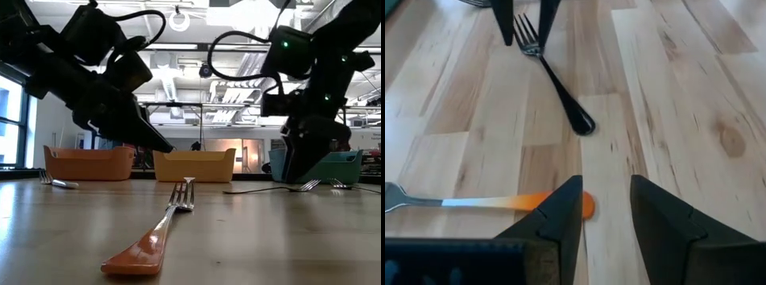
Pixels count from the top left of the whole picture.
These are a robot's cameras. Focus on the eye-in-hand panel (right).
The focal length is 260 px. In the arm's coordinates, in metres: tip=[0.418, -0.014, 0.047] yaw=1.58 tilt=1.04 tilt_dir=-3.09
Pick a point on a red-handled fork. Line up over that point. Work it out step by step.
Red-handled fork: pixel (447, 202)
Where the gripper would land: (611, 237)
Error right in the picture ≈ -0.106 m
Error up in the picture ≈ 0.022 m
Picture right, in the arm's axes = (cos(yaw), sin(yaw)) = (cos(1.58), sin(1.58)) = (-0.009, 1.000)
Picture up, in the arm's axes = (-sin(yaw), cos(yaw)) = (-1.000, -0.009)
Move = error right × picture right + error up × picture up = -0.106 × (-0.009, 1.000) + 0.022 × (-1.000, -0.009) = (-0.021, -0.106) m
Goal = tip + move = (0.418, -0.014) + (-0.021, -0.106) = (0.397, -0.120) m
Length of the move = √((-0.021)² + (-0.106)²) = 0.108 m
Lined up to begin with (within 0.02 m)? 0.108 ≥ 0.02, so no
